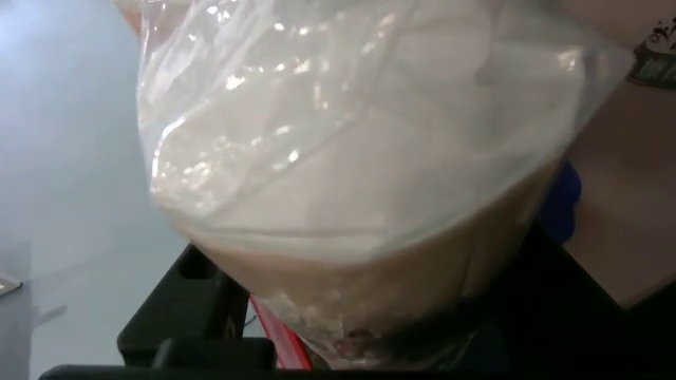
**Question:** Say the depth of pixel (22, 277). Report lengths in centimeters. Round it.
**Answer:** 108 centimeters

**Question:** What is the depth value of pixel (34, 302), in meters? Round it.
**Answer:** 1.04 meters

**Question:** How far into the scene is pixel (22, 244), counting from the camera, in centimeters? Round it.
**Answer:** 113 centimeters

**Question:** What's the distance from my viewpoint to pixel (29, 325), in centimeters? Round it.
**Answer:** 101 centimeters

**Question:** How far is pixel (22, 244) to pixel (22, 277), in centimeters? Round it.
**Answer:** 12 centimeters

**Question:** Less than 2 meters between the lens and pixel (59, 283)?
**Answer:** Yep

